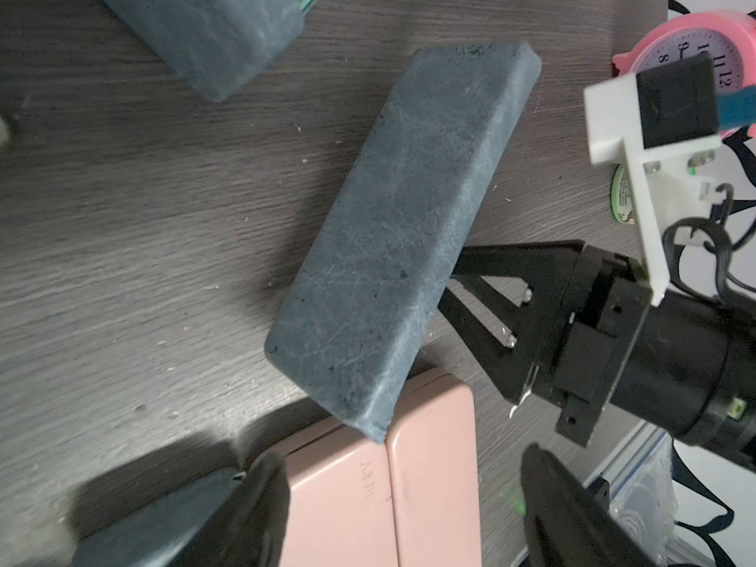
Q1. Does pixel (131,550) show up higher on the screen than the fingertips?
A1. Nope.

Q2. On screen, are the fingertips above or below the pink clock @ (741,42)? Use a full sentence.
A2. In the picture, the fingertips are below the pink clock @ (741,42).

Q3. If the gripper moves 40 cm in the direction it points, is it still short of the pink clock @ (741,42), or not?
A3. Nope.

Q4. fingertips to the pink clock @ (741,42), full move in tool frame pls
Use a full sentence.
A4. In the gripper's frame, the offset from the fingertips to the pink clock @ (741,42) is 25.7 cm to the right, 10.5 cm up and 25.4 cm forward.

